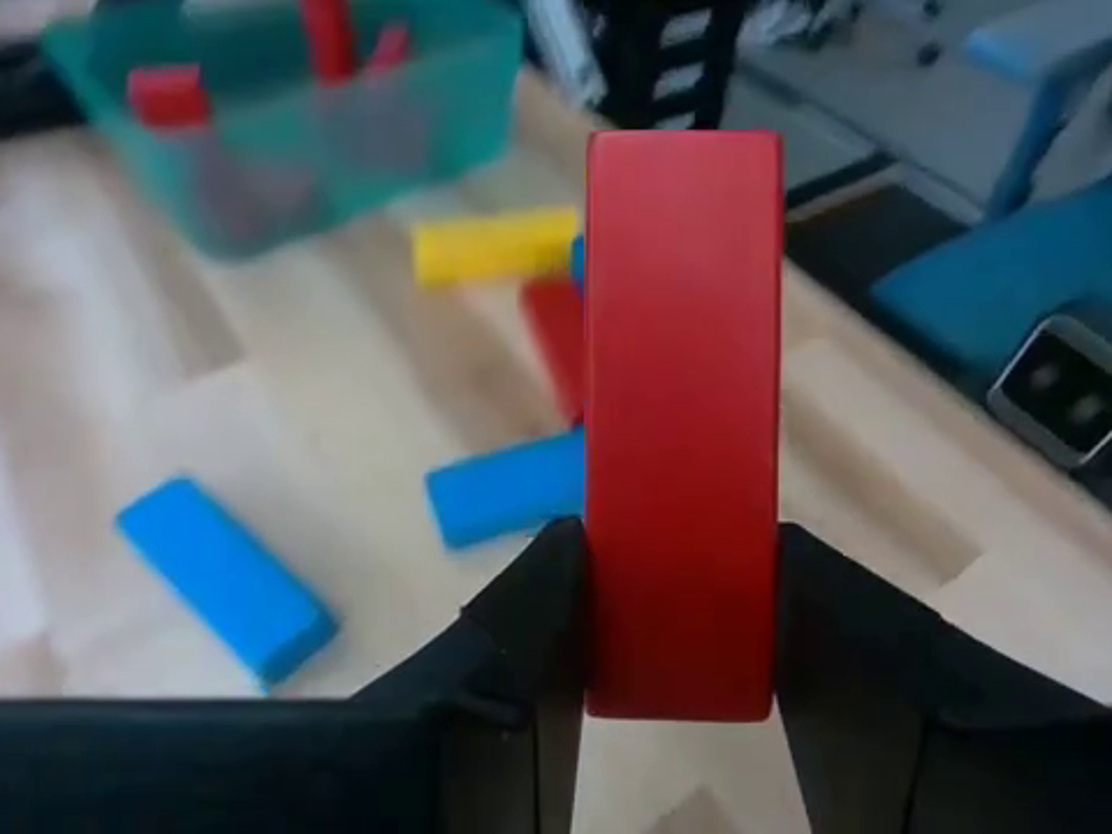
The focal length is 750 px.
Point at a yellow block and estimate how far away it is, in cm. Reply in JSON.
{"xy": [513, 244], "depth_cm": 33.1}
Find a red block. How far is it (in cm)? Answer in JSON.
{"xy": [682, 184], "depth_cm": 9.3}
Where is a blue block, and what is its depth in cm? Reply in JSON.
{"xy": [249, 598], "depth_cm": 21.6}
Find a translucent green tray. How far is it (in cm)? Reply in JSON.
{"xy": [311, 151], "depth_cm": 31.8}
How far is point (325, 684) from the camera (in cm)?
21.6
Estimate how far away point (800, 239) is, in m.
1.650
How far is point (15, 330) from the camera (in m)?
0.296
